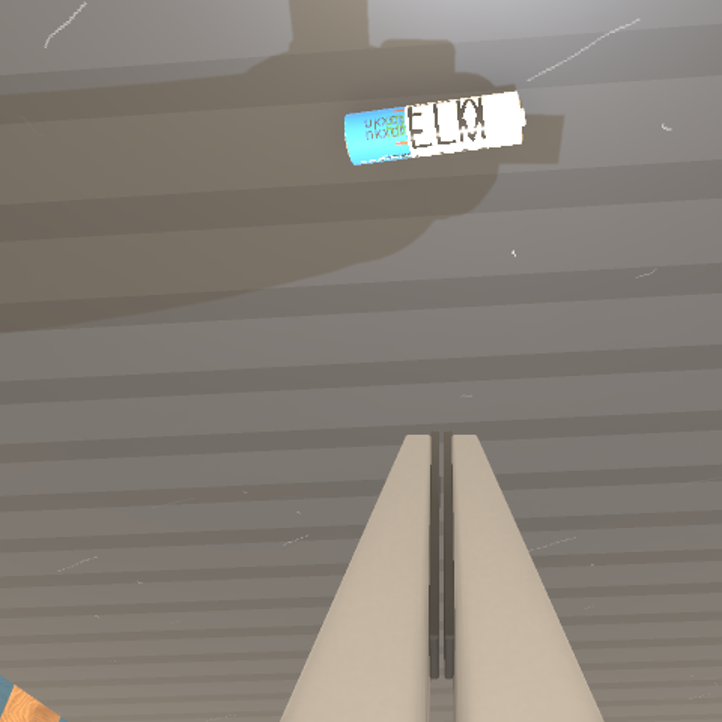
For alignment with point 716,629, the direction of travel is right.
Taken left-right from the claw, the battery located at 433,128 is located 0.002 meters to the left.
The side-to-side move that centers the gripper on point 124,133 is 0.096 meters to the left.
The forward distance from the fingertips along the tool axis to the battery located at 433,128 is 0.117 meters.
